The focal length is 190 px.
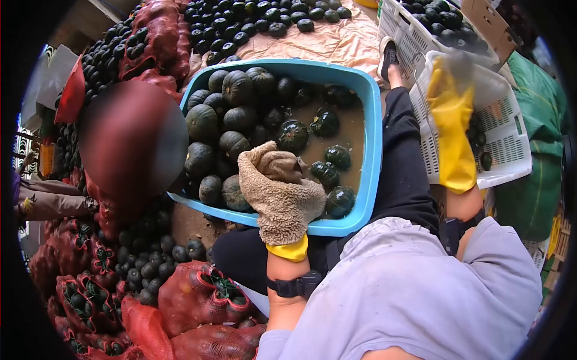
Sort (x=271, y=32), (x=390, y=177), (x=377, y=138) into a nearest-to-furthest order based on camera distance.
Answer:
(x=377, y=138)
(x=390, y=177)
(x=271, y=32)

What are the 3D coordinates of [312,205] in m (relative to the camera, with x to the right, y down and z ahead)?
(0.045, 0.073, 0.461)

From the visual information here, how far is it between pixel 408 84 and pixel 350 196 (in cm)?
66.4

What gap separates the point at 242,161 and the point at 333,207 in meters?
0.26

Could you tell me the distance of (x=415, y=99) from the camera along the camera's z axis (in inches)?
22.13

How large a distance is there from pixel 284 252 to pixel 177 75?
103.1 centimetres

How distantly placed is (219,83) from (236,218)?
0.39m

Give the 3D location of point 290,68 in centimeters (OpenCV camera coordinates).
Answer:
(-1.3, -32.3, 48.3)

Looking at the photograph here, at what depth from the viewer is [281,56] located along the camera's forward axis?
78.9cm

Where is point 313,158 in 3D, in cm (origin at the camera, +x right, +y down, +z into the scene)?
(5.3, -5.1, 51.6)

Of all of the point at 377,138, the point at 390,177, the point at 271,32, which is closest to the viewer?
the point at 377,138

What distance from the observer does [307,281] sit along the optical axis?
282 mm

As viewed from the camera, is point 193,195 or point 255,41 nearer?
point 193,195

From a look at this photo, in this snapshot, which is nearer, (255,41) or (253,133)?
(253,133)

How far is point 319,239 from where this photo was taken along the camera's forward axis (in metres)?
0.42

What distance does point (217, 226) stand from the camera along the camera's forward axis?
0.76 m

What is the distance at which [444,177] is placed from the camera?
0.871 ft

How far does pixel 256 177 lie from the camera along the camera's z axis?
13.44 inches

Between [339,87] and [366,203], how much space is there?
34.0 centimetres

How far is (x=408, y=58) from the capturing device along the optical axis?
0.58 metres

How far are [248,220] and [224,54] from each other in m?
0.91

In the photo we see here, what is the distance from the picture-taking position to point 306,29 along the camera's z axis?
77.1 cm
